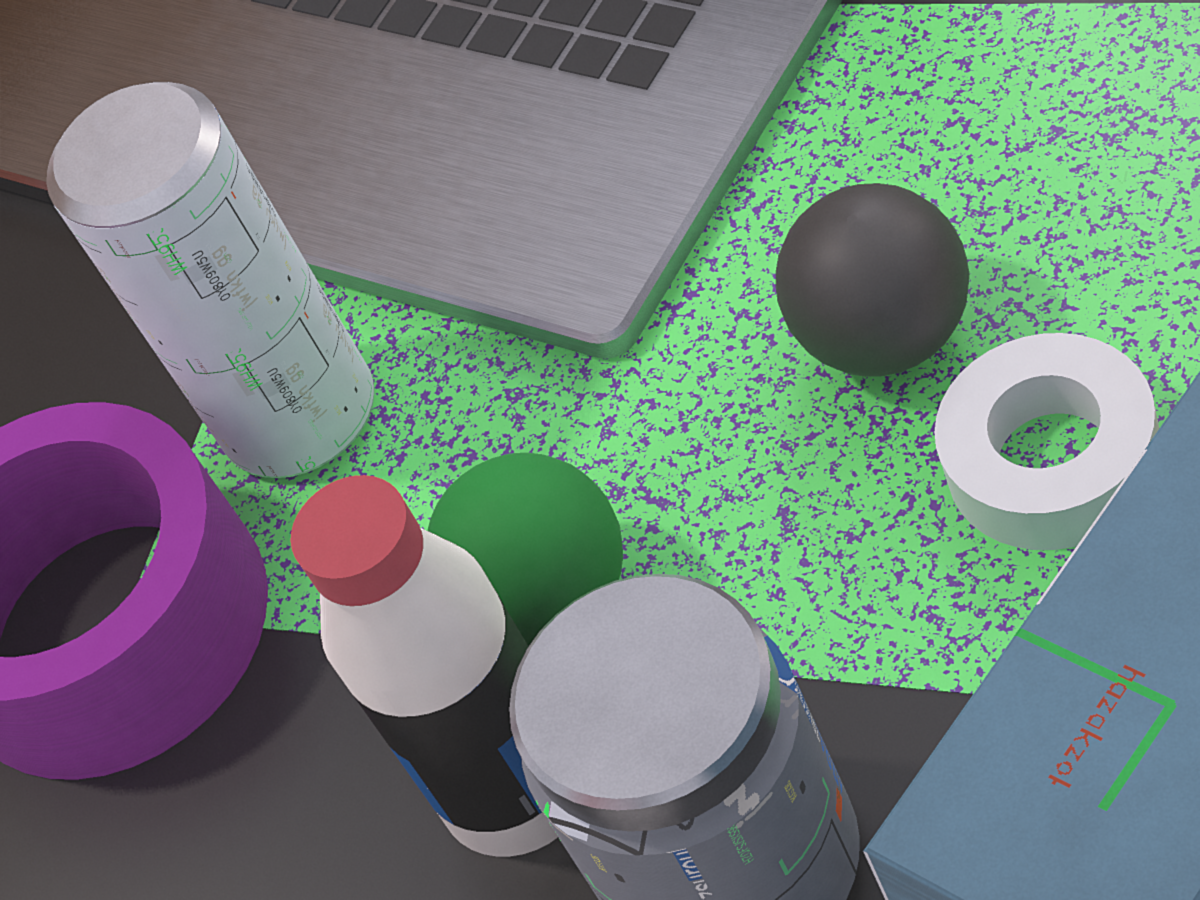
What's the range from the camera to the spot at (534,15)?
a. 20.7 in
b. 36.5 in
b
In the actual world, the can at (211,277) is how far from the bottle at (423,657)?
a. 6.2 in
b. 13.1 in
a
Between the spot at (908,98) and the ball at (532,533), which is at greater depth?
a. the ball at (532,533)
b. the spot at (908,98)
b
Of the spot at (663,25) and the spot at (301,541), which one is farther from the camera?
a. the spot at (301,541)
b. the spot at (663,25)
b
how far away is the bottle at (423,657) from the camera in this shot
a. 26.6 in
b. 39.7 in
a
The spot at (208,446) vs the spot at (861,836): is the first one farther from the camera?
a. No
b. Yes
b
